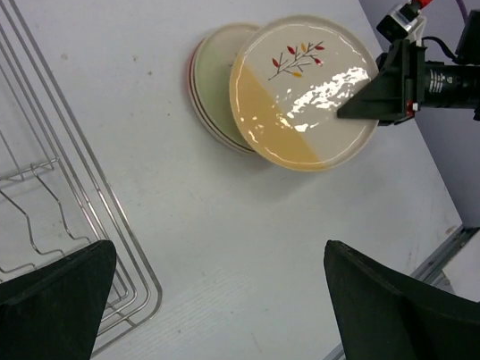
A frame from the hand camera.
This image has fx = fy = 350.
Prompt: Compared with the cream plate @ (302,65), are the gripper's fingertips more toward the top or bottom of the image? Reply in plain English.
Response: The gripper's fingertips are closer to the bottom edge than the cream plate @ (302,65).

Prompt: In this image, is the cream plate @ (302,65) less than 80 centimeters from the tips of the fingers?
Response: Yes.

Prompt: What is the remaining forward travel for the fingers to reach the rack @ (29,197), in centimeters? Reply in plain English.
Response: Ignoring sideways offset, the rack @ (29,197) is ahead of the fingertips along the gripper's pointing direction by 17.1 centimeters.

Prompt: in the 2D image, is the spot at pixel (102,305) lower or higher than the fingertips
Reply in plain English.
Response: The spot at pixel (102,305) is lower in the 2D image.

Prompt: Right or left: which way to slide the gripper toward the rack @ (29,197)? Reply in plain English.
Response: To line up with the rack @ (29,197), the gripper must shift left.

